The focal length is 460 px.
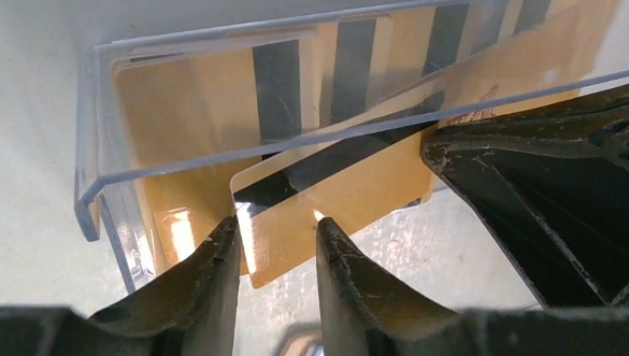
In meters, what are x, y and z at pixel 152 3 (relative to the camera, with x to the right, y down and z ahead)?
(-0.042, -0.045, 0.116)

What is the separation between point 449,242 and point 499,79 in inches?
3.75

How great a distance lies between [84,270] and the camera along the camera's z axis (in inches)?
6.22

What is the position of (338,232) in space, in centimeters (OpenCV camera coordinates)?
(0.6, 1.5, 12.7)

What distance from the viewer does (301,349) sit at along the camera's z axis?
24.7cm

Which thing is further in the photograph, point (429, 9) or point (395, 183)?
point (395, 183)

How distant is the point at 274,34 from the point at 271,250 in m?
0.071

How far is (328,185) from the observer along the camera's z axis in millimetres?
160

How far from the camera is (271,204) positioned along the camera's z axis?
0.148m

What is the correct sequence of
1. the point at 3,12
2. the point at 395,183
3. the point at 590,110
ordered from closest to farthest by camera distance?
the point at 3,12 → the point at 590,110 → the point at 395,183

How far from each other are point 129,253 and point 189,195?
1.49 inches

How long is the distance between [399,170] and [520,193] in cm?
4.7

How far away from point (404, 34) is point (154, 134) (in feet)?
0.276

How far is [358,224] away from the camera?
183mm

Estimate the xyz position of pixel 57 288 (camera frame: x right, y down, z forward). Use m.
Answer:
(-0.091, 0.039, 0.158)

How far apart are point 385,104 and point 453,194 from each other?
0.078 metres

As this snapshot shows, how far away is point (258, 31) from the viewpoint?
0.129 m

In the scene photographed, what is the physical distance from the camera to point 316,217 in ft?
0.540

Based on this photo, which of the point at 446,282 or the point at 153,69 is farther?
the point at 446,282

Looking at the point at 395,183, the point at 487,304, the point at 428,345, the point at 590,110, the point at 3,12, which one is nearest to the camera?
the point at 428,345

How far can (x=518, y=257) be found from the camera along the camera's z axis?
5.95 inches

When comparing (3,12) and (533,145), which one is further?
(533,145)

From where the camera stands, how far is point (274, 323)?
0.731 ft
